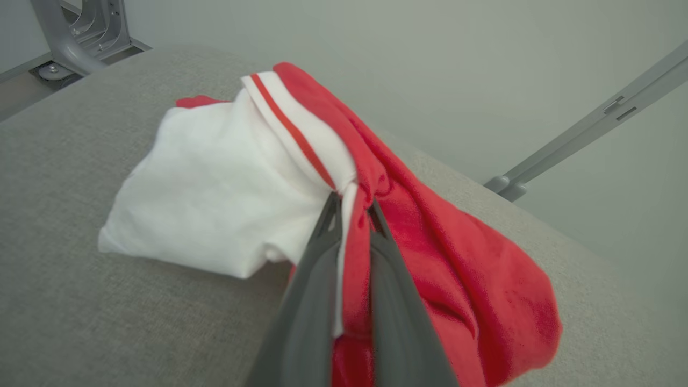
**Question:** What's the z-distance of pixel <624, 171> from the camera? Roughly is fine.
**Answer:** 53 cm

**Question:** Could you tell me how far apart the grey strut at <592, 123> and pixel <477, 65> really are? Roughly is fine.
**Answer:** 26 cm

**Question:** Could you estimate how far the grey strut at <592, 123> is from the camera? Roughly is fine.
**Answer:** 47 cm

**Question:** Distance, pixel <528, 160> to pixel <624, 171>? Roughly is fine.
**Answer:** 20 cm

